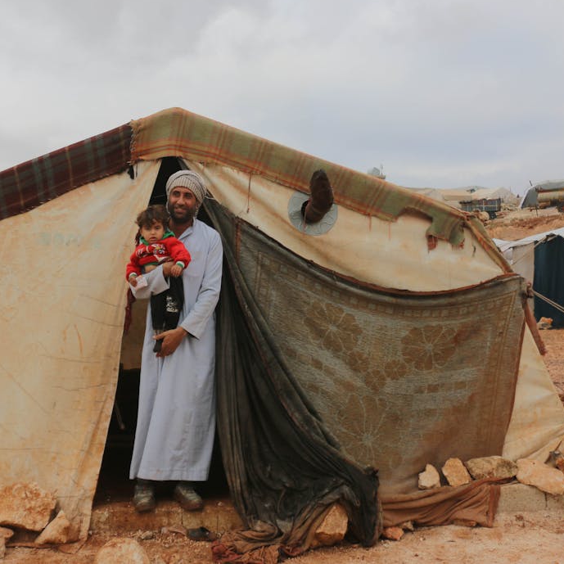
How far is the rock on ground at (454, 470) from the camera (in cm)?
331.8
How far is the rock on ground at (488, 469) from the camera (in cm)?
334.4
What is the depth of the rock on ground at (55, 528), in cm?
287.3
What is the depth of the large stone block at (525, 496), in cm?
326.6
